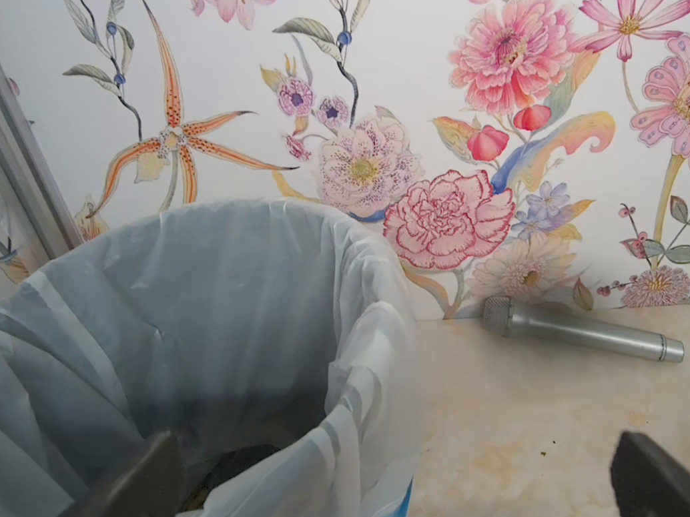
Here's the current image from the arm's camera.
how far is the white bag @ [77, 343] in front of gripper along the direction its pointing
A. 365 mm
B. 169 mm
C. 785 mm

B

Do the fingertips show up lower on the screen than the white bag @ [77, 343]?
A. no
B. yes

B

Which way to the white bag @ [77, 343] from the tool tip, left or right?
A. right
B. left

B

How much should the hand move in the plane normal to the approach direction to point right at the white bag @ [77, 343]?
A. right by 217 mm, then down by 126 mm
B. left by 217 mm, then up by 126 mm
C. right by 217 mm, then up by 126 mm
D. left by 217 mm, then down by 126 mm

D

